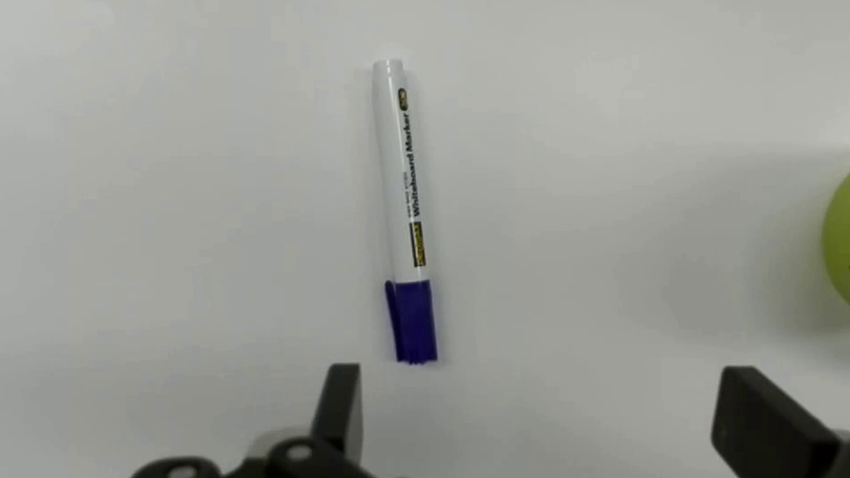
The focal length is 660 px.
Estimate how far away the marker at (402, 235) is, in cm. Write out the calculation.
Real span ≈ 13.0 cm
Endpoints: (386, 59), (414, 362)
Apparent span = sqrt((414 - 386)^2 + (362 - 59)^2) = 304 px
Depth = focal length * real span / apparent span = 660 * 13.0 / 304 = 28.2 cm
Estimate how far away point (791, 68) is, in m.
0.286
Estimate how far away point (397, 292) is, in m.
0.290
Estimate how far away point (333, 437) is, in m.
0.125
